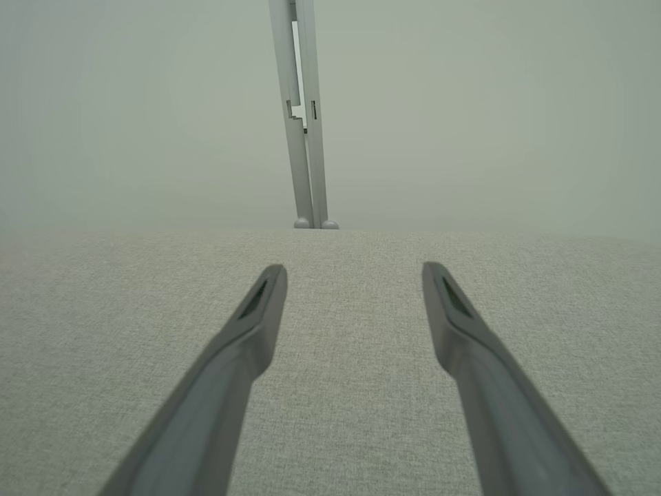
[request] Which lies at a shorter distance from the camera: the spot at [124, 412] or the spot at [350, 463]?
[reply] The spot at [350, 463]
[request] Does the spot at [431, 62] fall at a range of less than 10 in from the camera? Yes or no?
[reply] No
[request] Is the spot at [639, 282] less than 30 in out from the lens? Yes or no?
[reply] Yes
